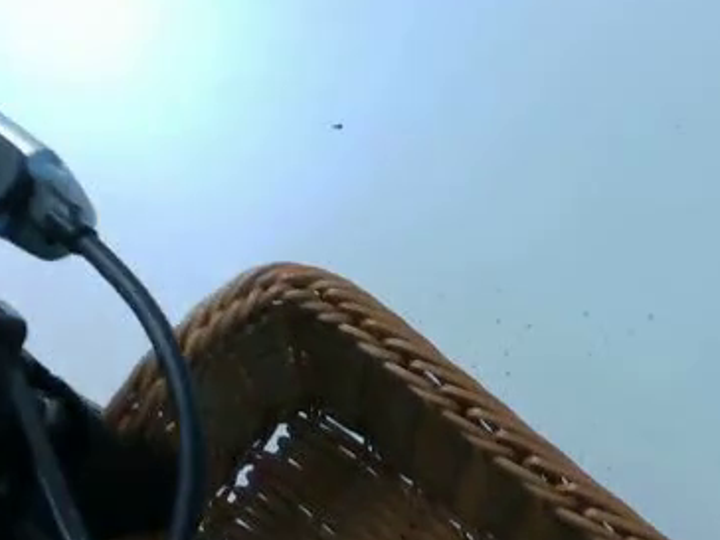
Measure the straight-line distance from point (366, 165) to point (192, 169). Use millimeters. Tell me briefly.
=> Roughly 78 mm in a straight line.
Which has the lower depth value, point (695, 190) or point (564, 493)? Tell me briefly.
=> Going with point (564, 493).
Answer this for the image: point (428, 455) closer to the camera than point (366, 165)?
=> Yes.
